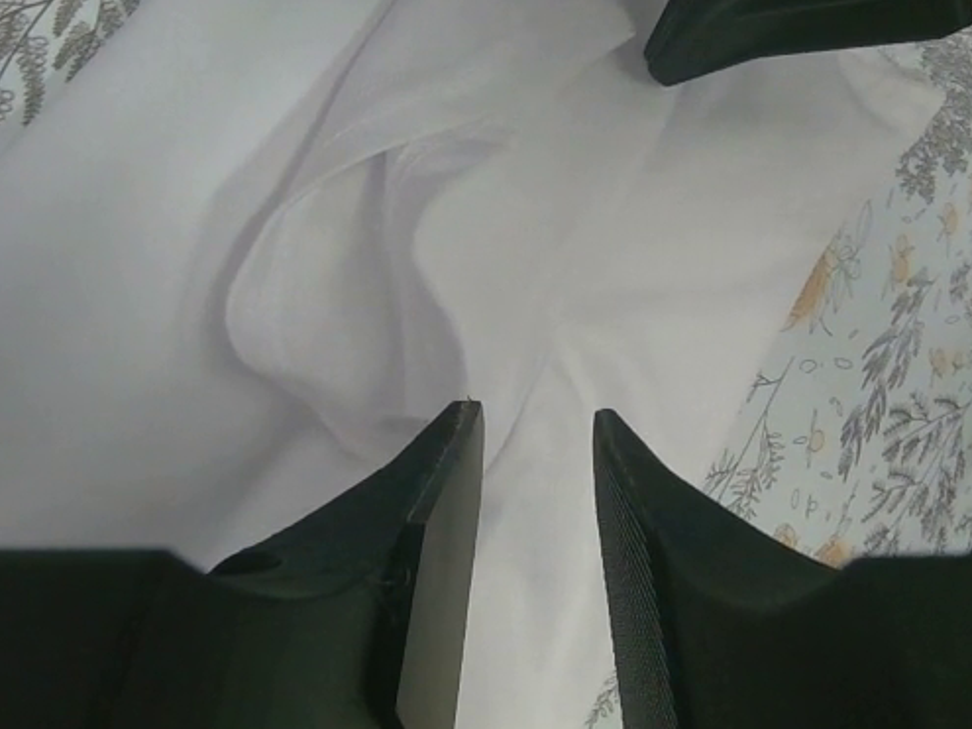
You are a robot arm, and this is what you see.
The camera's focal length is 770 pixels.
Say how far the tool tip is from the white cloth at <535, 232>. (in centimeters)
I estimate 8.7 cm.

